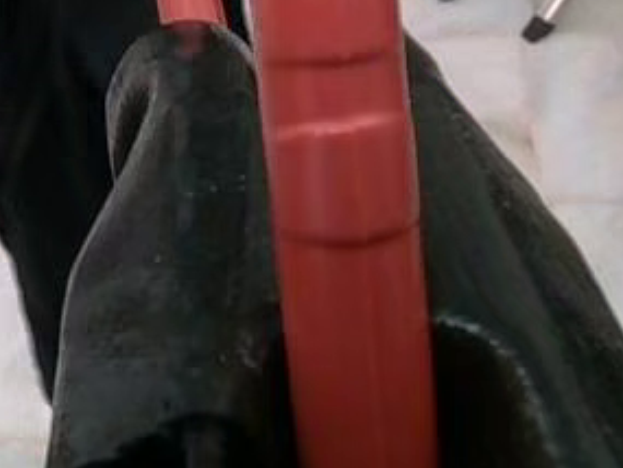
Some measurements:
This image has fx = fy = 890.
Query: the depth at the spot at pixel (497,51), in centimeters?
Result: 120.1 cm
Query: please estimate depth for the spot at pixel (606,112)
Report lengths in centimeters.
Result: 113.2 cm
Query: From where the camera stands, is the spot at pixel (103,460) or the spot at pixel (600,64) closer?
Result: The spot at pixel (103,460)
Query: Checking: how far is the spot at pixel (619,195) from my camera right now, in centimeters?
Result: 105.5 cm
Query: Depth estimate for the spot at pixel (562,145), please. Report lengths in centimeters.
Result: 109.8 cm
Query: What's the camera's distance to the spot at pixel (619,57), in centimeters?
Result: 119.1 cm
